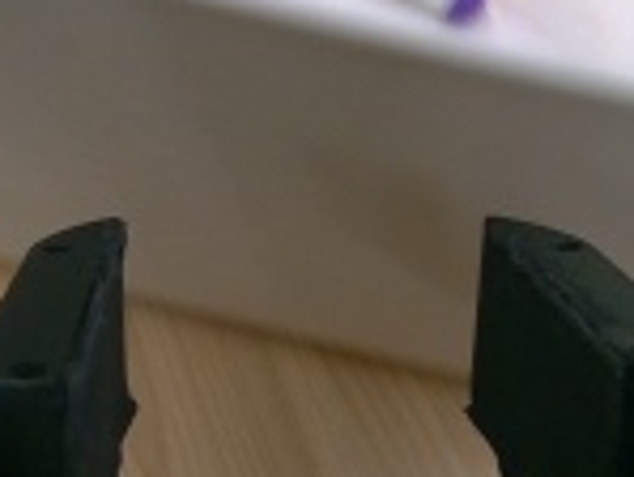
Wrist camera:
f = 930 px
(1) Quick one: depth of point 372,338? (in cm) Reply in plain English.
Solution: Point 372,338 has a depth from the camera of 23.6 cm.
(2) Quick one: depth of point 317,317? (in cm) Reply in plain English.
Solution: Point 317,317 has a depth from the camera of 23.1 cm.
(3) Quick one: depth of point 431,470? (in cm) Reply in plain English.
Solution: Point 431,470 has a depth from the camera of 24.8 cm.
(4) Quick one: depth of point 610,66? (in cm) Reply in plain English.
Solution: Point 610,66 has a depth from the camera of 30.7 cm.
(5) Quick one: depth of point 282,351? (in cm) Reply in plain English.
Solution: Point 282,351 has a depth from the camera of 25.3 cm.
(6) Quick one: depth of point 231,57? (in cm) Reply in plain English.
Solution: Point 231,57 has a depth from the camera of 13.1 cm.
